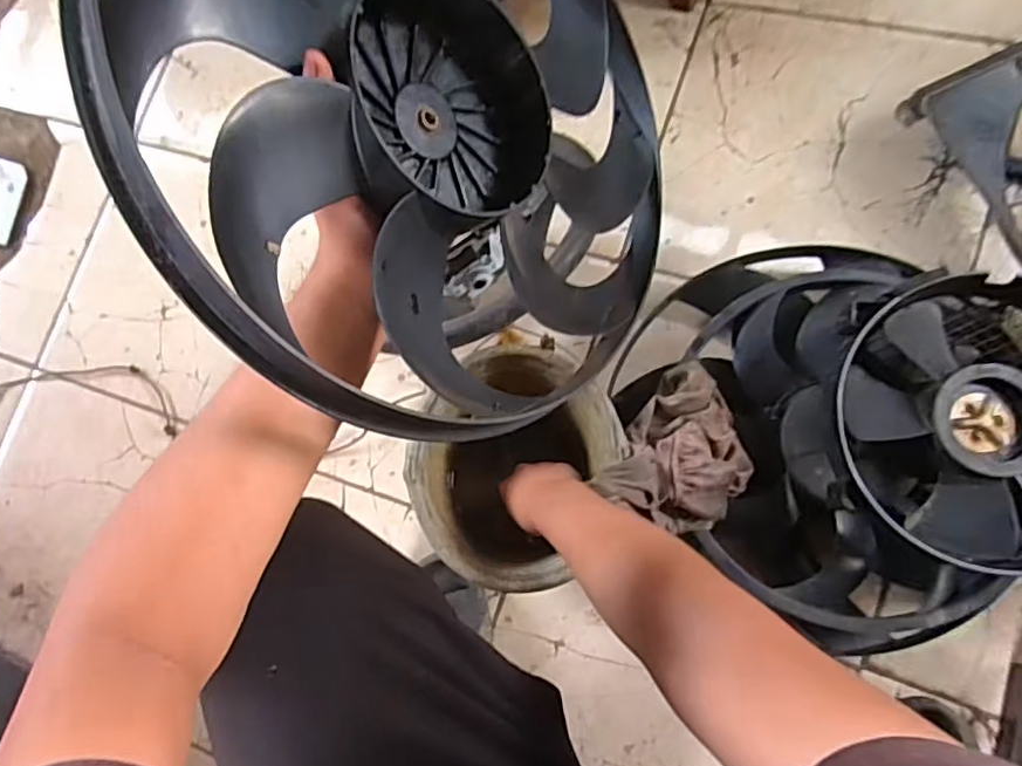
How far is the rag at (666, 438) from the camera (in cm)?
70.2
